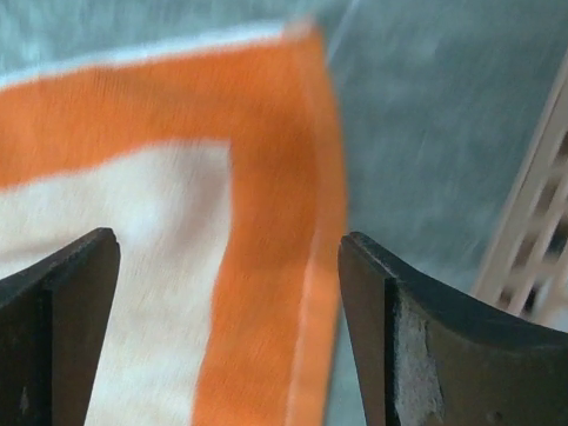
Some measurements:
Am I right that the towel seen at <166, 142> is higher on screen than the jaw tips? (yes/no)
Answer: Yes.
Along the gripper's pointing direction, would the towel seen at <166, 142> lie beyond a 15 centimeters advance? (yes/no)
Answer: No.
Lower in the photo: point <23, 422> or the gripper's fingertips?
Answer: Point <23, 422>.
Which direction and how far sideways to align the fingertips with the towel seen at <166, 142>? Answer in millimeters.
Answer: 30 millimeters left.
